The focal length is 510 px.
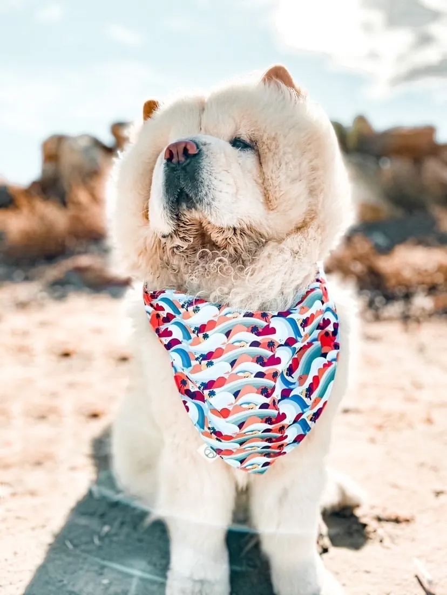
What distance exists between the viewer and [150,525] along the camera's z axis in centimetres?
206

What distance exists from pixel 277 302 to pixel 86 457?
148 cm

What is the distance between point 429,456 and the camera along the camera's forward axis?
2.67m

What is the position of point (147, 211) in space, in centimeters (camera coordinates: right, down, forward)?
(-25, -29, 170)

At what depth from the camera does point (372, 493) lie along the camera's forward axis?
7.72ft

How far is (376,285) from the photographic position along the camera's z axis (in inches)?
236

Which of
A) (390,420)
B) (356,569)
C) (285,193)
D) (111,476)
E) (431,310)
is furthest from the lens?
(431,310)

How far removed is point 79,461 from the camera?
255 cm

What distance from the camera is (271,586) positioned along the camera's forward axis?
1794 millimetres

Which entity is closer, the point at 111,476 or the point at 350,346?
the point at 350,346

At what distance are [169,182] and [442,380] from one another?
302 cm

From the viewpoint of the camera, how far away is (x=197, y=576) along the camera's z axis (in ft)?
5.50

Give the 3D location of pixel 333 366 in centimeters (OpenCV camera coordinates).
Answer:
(37, 23, 171)

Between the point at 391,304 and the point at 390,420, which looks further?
the point at 391,304

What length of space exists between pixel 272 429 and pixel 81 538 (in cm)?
94

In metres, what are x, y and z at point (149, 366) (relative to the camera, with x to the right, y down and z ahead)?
(-0.25, 0.24, 1.74)

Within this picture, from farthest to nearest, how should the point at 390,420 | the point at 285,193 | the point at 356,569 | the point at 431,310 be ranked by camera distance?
the point at 431,310
the point at 390,420
the point at 356,569
the point at 285,193

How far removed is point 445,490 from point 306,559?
3.20ft

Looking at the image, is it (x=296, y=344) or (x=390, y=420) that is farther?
(x=390, y=420)

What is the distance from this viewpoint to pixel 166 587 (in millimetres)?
1712

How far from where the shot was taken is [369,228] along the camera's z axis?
31.6 feet

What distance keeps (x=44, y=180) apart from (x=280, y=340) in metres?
13.8

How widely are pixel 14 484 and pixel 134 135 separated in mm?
1631
